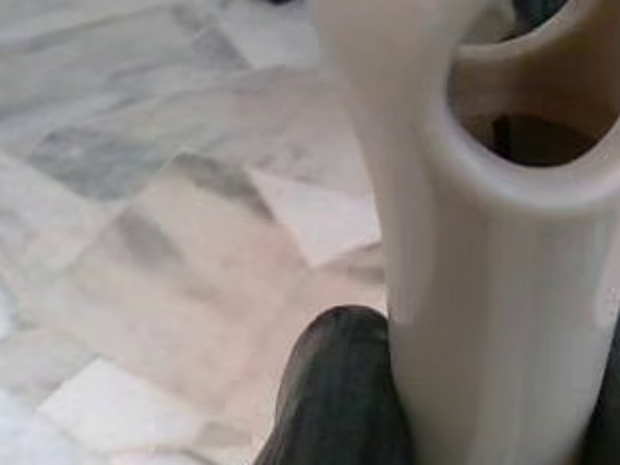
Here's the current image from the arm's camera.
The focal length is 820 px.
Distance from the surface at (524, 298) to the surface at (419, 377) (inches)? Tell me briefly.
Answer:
Straight line: 0.6 in.
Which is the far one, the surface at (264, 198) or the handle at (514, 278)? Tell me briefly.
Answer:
The surface at (264, 198), I'd say.
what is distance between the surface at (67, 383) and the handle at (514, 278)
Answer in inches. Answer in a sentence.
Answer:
I get 44.0 in.
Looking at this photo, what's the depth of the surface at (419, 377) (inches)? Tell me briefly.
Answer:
Roughly 2.9 in.
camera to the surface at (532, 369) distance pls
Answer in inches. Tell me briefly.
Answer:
2.7 in.
